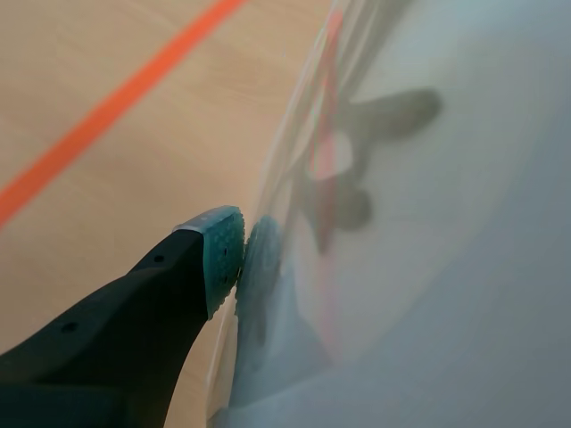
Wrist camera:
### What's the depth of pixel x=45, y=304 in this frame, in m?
0.204 m.

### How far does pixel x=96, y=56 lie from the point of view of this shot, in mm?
That's 290 mm.

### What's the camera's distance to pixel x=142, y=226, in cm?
Approximately 23.6 cm.

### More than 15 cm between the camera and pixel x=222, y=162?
Yes.

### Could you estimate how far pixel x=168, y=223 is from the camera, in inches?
It's roughly 9.5 in from the lens.

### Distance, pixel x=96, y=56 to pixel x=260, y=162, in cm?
Just about 16.8 cm.

